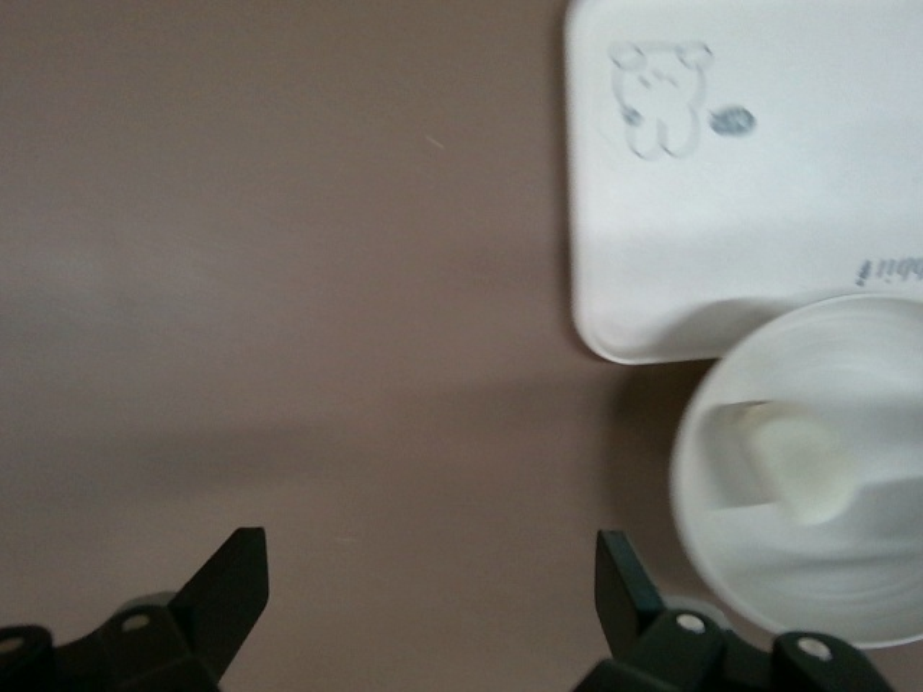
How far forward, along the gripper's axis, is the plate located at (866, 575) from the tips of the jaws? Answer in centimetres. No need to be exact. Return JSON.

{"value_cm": 19}

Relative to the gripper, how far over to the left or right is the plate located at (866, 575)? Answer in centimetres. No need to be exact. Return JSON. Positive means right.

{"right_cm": 27}

